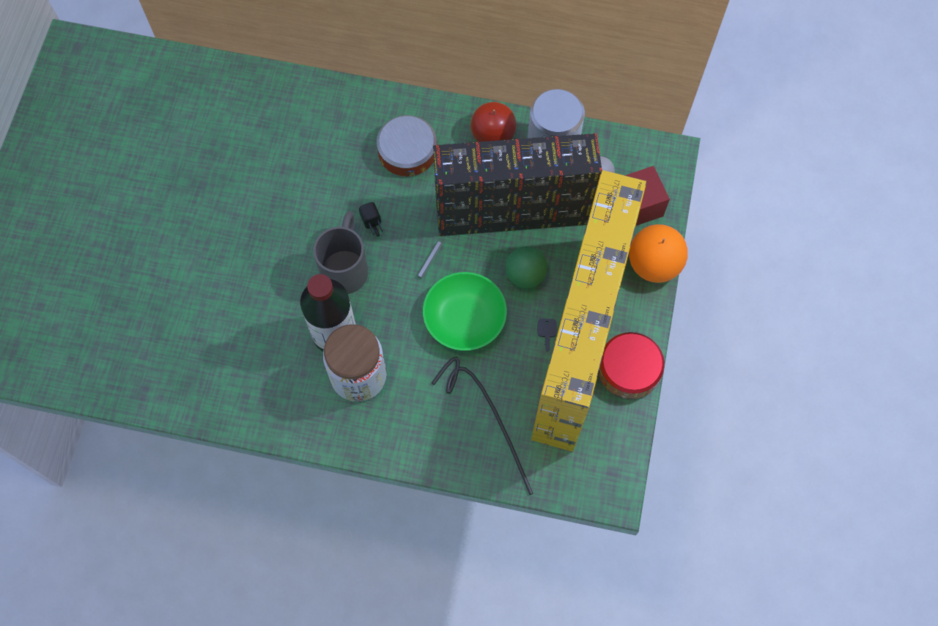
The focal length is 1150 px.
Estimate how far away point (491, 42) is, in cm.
197.6
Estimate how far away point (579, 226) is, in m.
1.614
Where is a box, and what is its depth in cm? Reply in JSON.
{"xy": [516, 183], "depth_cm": 147.5}
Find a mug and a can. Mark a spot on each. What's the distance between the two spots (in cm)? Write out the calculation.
Mug: at (342, 255), depth: about 159.2 cm
Can: at (631, 365), depth: about 150.4 cm
Difference across the image: about 41.6 cm
Depth difference = 159.2 - 150.4 = 8.8 cm
Total distance = sqrt(difference across the image^2 + depth difference^2) = sqrt(41.6^2 + 8.8^2) = 42.5 cm
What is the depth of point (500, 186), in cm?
147.9
